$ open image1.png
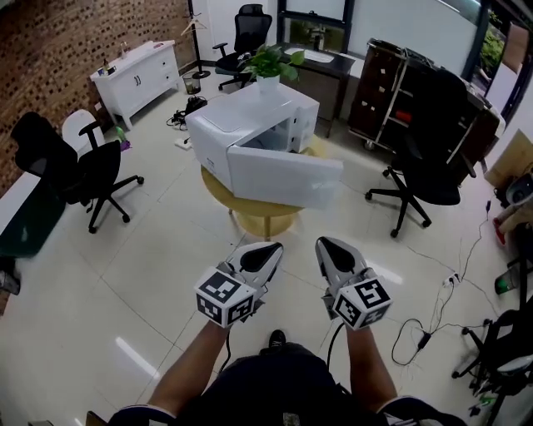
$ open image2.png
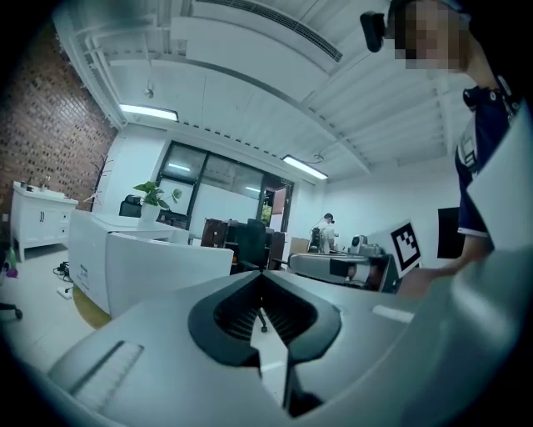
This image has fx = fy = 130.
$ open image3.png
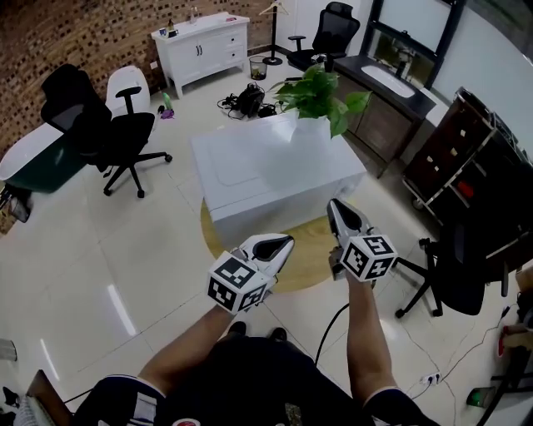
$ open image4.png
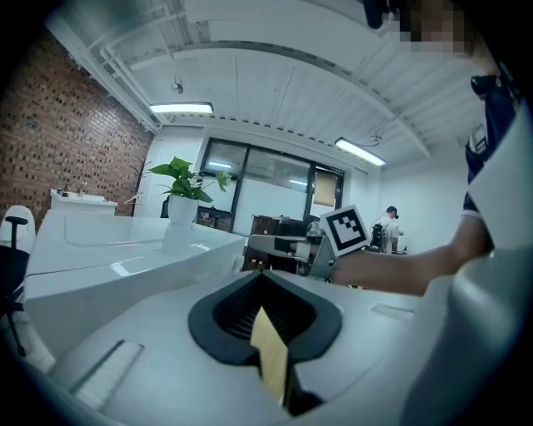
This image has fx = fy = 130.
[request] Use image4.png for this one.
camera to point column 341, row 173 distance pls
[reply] Its depth is about 9.4ft.
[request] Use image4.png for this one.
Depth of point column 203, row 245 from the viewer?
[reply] It's roughly 0.7ft from the lens.
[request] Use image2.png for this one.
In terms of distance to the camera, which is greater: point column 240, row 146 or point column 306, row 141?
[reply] Point column 240, row 146, I'd say.
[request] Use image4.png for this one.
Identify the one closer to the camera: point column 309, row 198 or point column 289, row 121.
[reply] Pretty sure it's point column 289, row 121.
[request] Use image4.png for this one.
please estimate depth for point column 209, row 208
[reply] Point column 209, row 208 sits about 8.4ft away.
